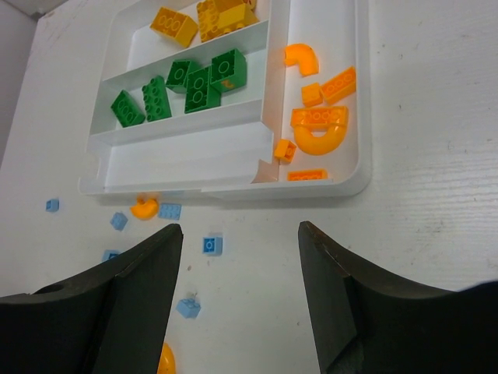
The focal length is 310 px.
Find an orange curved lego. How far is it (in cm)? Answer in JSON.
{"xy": [298, 54], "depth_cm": 28.2}
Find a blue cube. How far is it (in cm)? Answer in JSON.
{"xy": [187, 307], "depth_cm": 28.2}
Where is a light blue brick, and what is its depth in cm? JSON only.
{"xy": [168, 210], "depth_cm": 33.7}
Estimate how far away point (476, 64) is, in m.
0.216
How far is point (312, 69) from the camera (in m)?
0.276
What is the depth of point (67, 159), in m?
0.481
